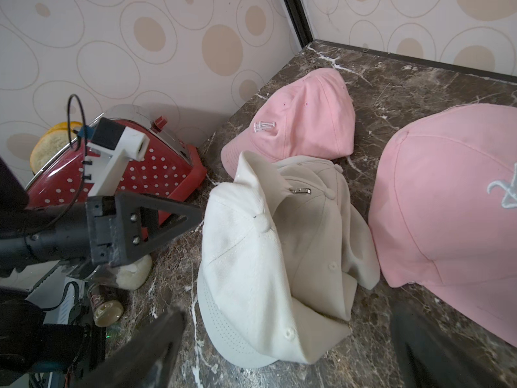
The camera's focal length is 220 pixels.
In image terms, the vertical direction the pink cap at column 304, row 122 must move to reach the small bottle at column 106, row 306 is down.
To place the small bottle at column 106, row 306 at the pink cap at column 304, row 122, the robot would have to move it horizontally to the right in the image.
